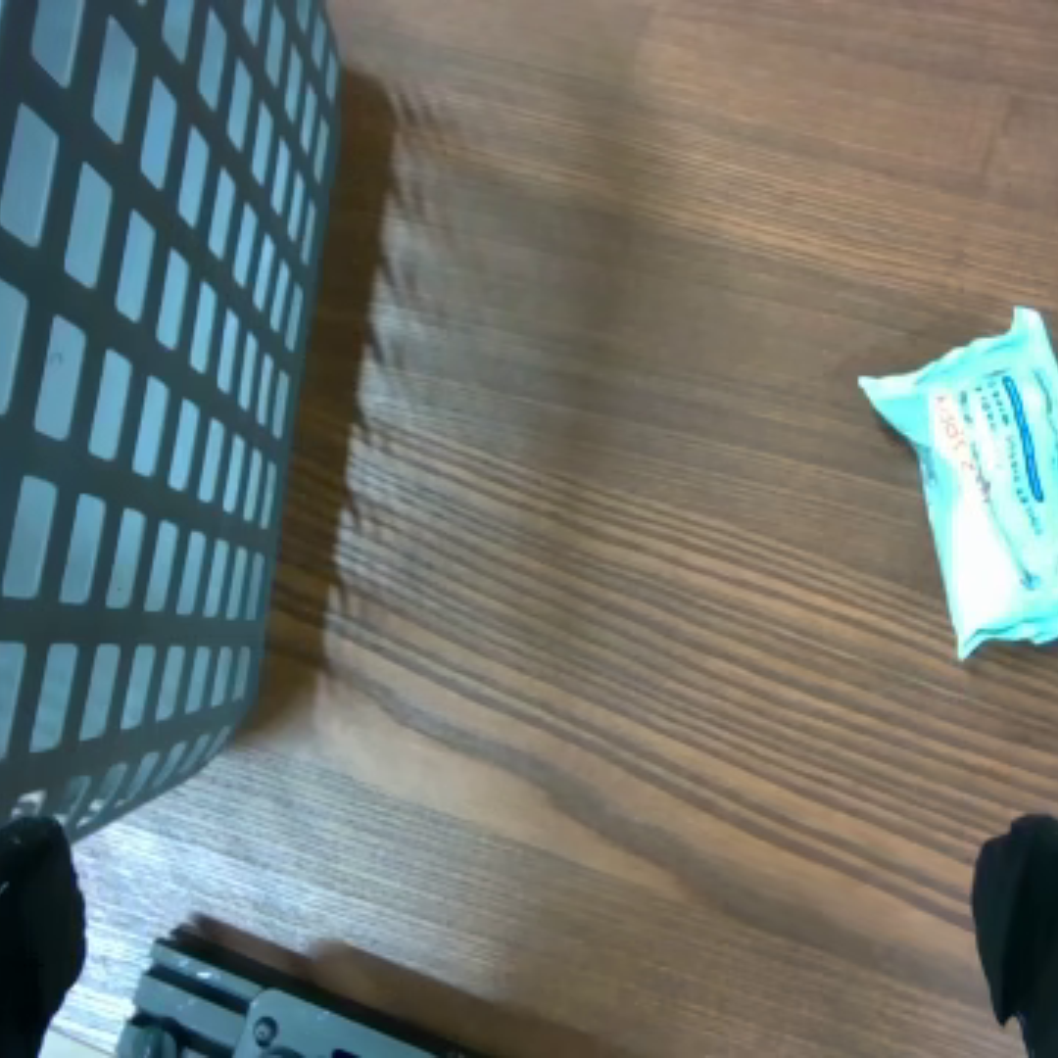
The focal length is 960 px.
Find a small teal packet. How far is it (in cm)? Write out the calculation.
Location: (983, 412)
Opposite edges: (953, 352), (1055, 637)
Size in pixels = sqrt((1055 - 953)^2 + (637 - 352)^2) = 303 px
True size ≈ 11.5 cm
Distance from the camera = focal length * true size / size in pixels = 960 * 11.5 / 303 = 36.4 cm
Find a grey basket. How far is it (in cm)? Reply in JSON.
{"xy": [7, 601], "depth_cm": 20.3}
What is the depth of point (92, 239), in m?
0.216
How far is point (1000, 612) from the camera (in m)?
0.355
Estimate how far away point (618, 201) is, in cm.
43.2
